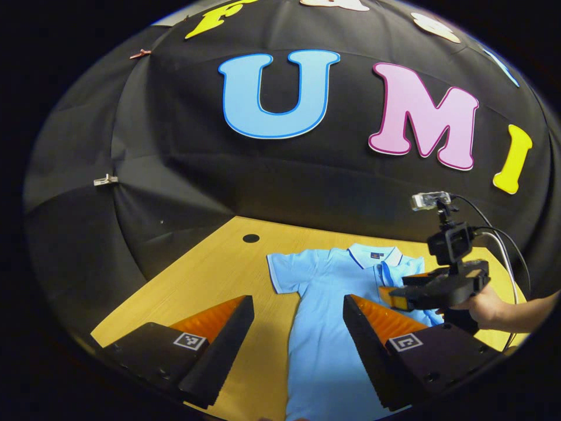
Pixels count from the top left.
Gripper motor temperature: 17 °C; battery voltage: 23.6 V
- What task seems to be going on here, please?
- Someone seems to be using hand-held grippers to handle or fold a shirt.
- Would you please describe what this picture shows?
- A light blue polo shirt lies on a wooden table in front of a black backdrop with colourful letters, with gripper fingers in the foreground and a hand holding another gripper on the right.
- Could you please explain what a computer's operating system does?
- It manages the computer's hardware and lets other programs run on it.
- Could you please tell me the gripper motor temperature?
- The gripper motor temperature is 17 °C.
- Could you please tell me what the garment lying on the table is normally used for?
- Wearing on the upper body
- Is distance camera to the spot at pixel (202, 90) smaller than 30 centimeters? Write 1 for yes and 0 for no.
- 0
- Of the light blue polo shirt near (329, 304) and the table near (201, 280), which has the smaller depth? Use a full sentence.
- Of the light blue polo shirt near (329, 304) and the table near (201, 280), the camera is closer to the light blue polo shirt.
